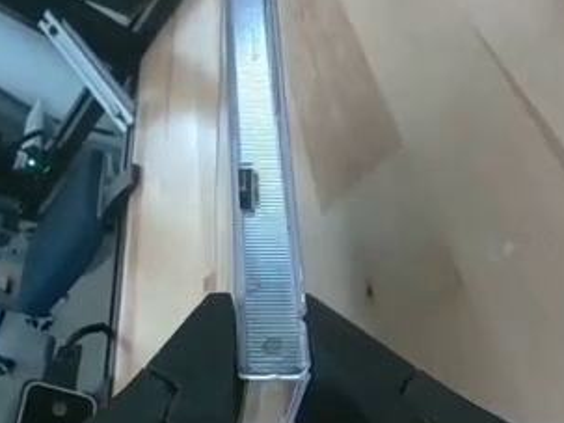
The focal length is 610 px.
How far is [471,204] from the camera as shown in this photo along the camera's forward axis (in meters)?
0.202

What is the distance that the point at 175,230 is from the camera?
1.227 ft

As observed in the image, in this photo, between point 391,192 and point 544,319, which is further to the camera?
point 391,192

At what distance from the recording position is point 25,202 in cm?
73.4

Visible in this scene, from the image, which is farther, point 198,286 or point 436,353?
point 198,286

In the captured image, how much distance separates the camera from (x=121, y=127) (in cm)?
56.0

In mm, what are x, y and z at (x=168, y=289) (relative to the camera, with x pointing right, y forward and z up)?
(-67, 351, -46)

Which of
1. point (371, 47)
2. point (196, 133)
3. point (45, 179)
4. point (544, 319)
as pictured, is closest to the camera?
point (544, 319)

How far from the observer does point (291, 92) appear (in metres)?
0.329

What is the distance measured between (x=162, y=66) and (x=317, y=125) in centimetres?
29.3

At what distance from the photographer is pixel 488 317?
0.180 metres

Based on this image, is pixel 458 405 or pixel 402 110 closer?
pixel 458 405

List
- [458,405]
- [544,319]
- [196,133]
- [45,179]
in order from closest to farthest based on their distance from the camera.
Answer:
[458,405] → [544,319] → [196,133] → [45,179]

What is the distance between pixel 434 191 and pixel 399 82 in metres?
0.061

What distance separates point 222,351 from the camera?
80mm

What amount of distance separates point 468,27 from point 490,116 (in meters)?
0.047

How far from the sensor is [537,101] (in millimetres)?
199

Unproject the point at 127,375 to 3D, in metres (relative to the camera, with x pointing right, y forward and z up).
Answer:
(-0.091, 0.348, -0.097)

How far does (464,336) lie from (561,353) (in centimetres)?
2.9

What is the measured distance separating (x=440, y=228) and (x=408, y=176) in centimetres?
2.9

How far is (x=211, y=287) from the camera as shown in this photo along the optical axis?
0.311 meters

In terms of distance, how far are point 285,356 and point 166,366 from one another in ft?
0.052

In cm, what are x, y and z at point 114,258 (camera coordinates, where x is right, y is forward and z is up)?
(-12.7, 44.5, -3.5)
